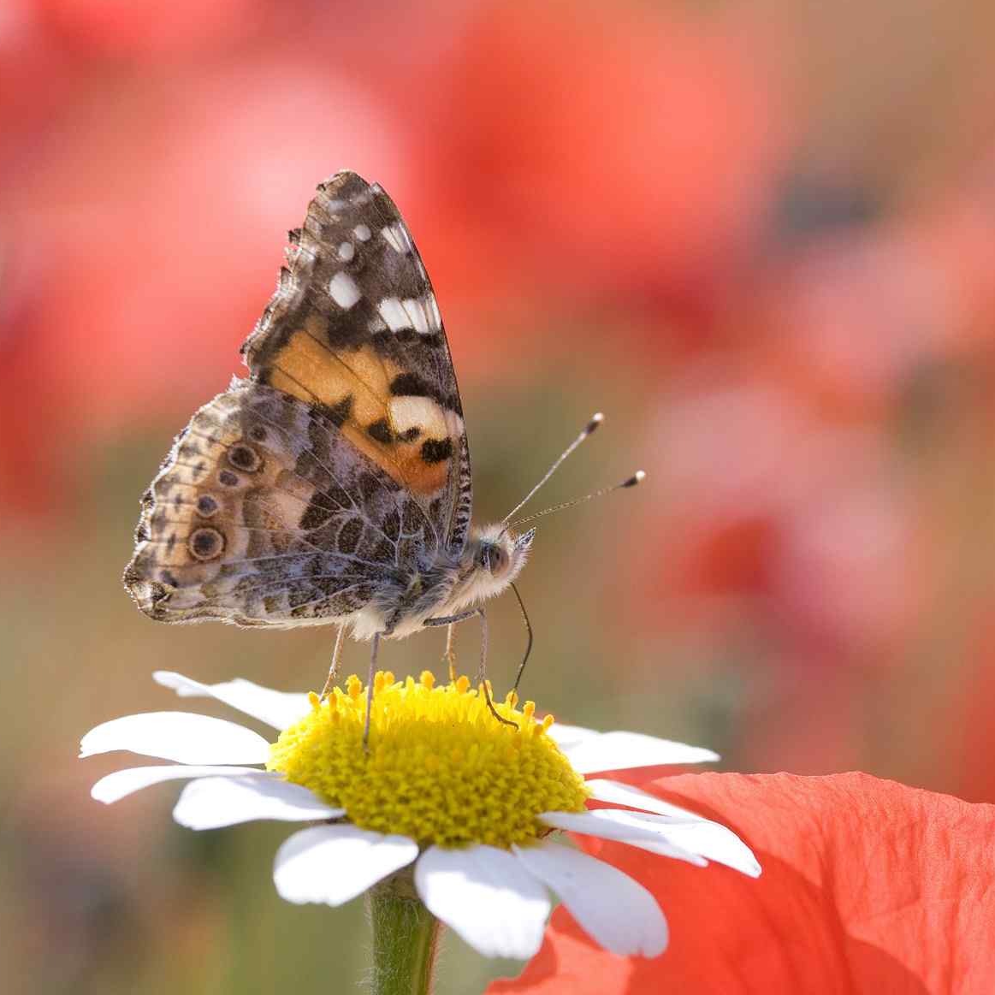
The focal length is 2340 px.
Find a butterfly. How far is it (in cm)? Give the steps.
Pixel: (333, 454)
Endpoints: (328, 684), (382, 192)
Size in pixels = sqrt((382 - 328)**2 + (684 - 192)**2) = 495 px
True size ~ 3.8 cm
Distance from the camera = focal length * true size / size in pixels = 2340 * 3.8 / 495 = 18.0 cm
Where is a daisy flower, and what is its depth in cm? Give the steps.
Pixel: (431, 802)
Endpoints: (86, 737), (754, 873)
Size in pixels = sqrt((754 - 86)**2 + (873 - 737)**2) = 682 px
True size ~ 4.3 cm
Distance from the camera = focal length * true size / size in pixels = 2340 * 4.3 / 682 = 14.8 cm
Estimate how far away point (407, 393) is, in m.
0.183
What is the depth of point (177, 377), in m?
0.220
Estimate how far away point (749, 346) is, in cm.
23.5
